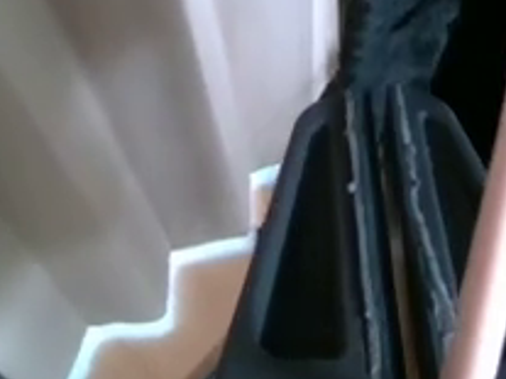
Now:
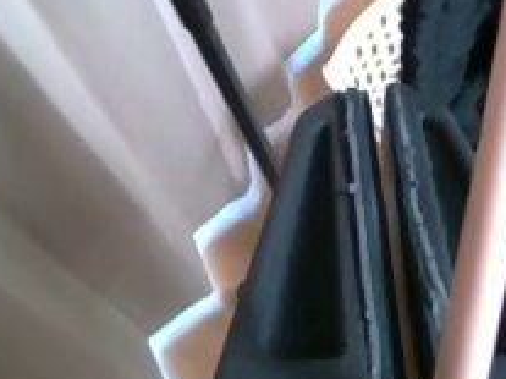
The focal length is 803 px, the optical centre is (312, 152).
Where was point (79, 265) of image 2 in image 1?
[126, 151]
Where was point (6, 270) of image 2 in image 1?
[63, 132]
